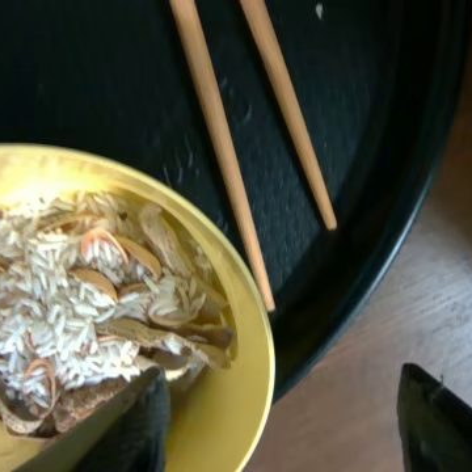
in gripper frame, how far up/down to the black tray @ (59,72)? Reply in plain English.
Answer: The gripper's vertical error to the black tray @ (59,72), expressed in its own frame, is 60 millimetres up.
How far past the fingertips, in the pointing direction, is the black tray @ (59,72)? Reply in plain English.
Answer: Along the gripper's pointing direction, the black tray @ (59,72) lies ahead of the fingertips by 76 millimetres.
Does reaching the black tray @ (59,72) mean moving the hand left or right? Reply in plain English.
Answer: For alignment with the black tray @ (59,72), the direction of travel is left.
